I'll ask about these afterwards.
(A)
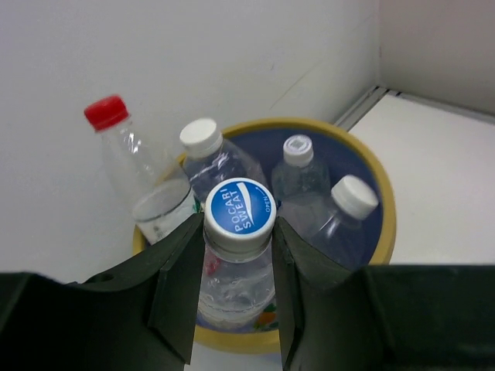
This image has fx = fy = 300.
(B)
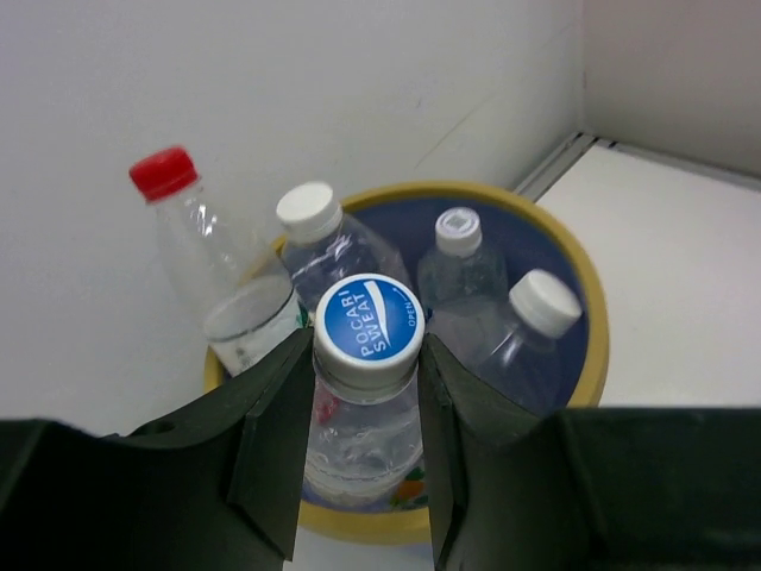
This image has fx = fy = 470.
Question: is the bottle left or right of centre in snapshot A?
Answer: left

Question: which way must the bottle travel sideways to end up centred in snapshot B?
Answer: right

